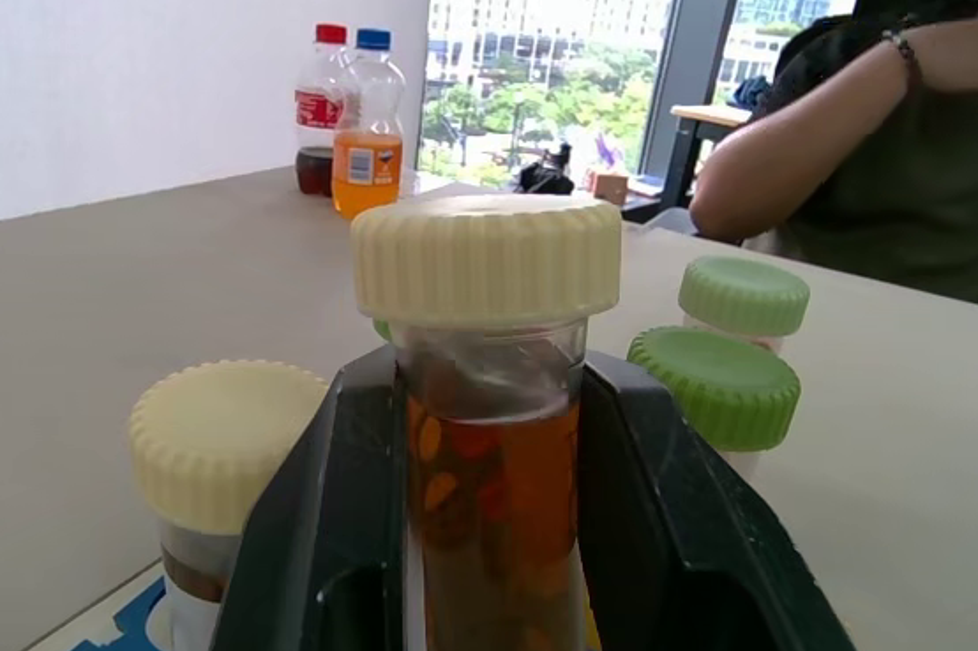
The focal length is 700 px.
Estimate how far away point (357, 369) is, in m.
0.084
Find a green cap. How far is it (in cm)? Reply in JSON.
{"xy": [735, 392], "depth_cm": 14.0}
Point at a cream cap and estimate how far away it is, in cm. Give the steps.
Location: (218, 427)
Edges: (159, 514), (254, 363)
Size in pixels = √((254 - 159)² + (514 - 363)²) = 178 px
Actual size ≈ 3.1 cm
Depth = focal length · actual size / size in pixels = 700 · 3.1 / 178 = 12.2 cm
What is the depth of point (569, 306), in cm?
7.3
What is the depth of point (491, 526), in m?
0.082
